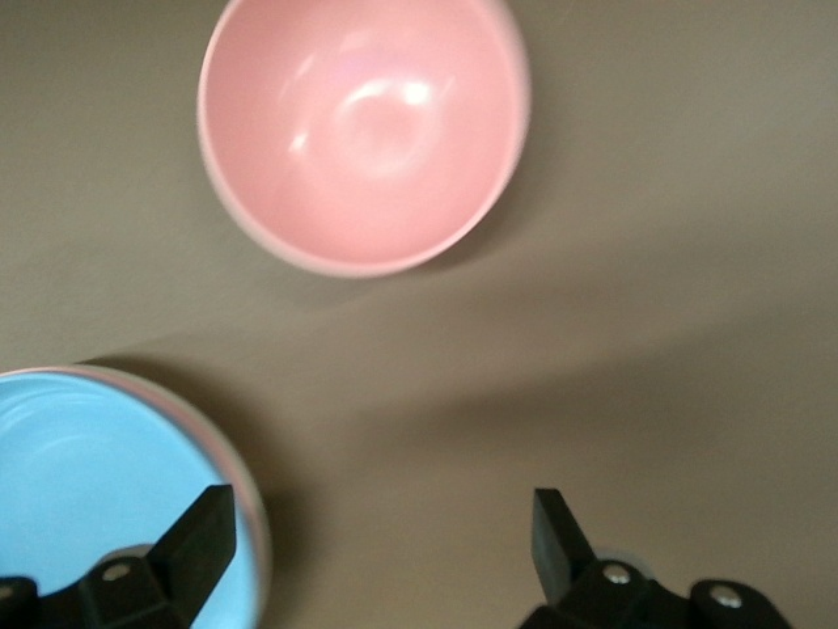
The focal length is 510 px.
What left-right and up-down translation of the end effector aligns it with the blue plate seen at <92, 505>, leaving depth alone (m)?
0.177 m left and 0.062 m down, then it's aligned.
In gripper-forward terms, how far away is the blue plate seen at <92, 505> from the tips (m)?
Estimated 0.119 m.
